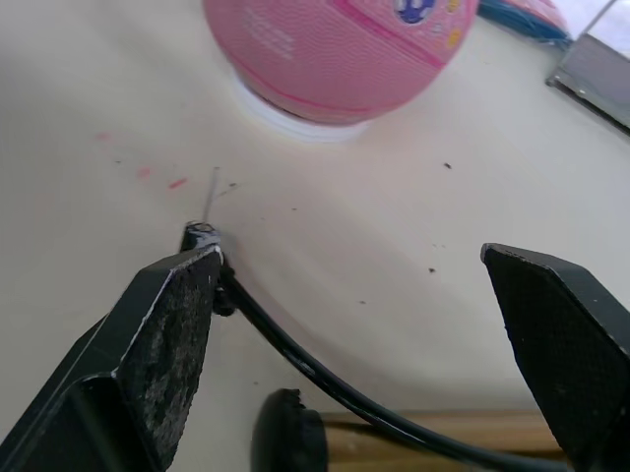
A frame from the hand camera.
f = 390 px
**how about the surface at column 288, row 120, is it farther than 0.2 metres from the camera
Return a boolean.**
True

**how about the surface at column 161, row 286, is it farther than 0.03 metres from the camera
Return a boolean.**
True

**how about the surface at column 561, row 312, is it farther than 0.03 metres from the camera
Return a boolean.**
True

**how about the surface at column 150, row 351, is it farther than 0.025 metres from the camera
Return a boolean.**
True

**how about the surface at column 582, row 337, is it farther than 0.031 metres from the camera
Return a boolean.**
True

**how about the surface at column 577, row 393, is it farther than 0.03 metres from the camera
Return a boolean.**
True

